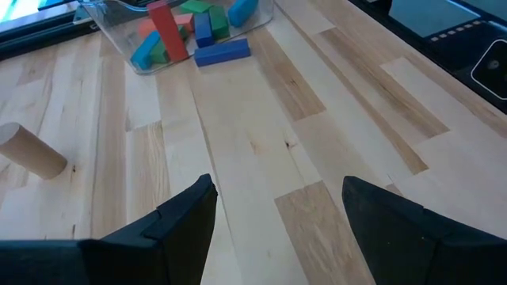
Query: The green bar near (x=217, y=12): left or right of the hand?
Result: The green bar near (x=217, y=12)? left.
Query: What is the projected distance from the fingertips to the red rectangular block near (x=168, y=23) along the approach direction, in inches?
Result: Still 10.5 in.
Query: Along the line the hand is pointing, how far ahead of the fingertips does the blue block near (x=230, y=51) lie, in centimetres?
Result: Around 27.0 cm forward.
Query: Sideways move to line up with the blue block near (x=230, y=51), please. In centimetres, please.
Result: Something like 4.6 cm left.
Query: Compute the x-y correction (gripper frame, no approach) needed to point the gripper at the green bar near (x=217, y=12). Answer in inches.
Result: Go 2.8 in left and 4.5 in up.
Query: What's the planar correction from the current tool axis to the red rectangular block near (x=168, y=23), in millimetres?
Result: You'd move 124 mm left and 91 mm up.
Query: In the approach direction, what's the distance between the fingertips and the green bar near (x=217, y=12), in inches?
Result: About 13.9 in, forward only.
